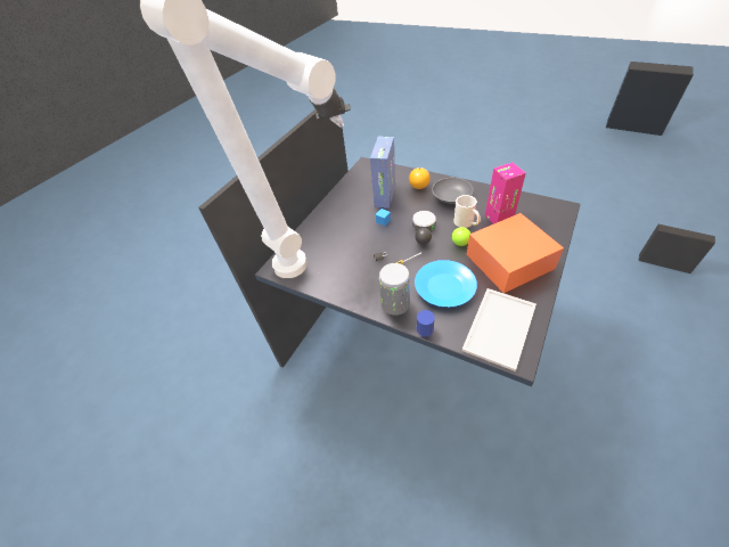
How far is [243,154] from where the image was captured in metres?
0.95

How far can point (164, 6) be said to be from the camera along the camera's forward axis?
681 mm

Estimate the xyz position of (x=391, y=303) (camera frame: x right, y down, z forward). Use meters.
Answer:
(0.077, 0.087, 1.112)

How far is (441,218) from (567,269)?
1102mm

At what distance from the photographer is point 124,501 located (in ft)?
5.05

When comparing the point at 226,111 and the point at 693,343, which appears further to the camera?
the point at 693,343

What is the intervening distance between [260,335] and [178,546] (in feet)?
2.99

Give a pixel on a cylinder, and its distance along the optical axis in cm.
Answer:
[425,323], 105.9 cm

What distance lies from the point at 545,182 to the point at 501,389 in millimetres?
1590

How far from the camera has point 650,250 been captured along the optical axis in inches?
80.38

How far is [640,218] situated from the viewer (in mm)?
2339

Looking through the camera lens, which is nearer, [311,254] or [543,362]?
[311,254]

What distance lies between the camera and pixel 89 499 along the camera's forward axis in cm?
155.7

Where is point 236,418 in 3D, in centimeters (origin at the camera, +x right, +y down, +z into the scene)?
(-57.1, 64.7, 172.7)

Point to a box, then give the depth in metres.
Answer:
[383,171], 1.372 metres

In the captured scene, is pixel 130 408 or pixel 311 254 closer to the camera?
pixel 311 254

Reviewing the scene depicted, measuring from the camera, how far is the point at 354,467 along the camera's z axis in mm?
1550

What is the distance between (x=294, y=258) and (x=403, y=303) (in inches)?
15.76

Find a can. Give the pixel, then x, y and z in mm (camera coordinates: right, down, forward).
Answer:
(424, 220), at (212, -188, 1374)

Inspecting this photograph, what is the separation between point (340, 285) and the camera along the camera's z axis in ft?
4.11
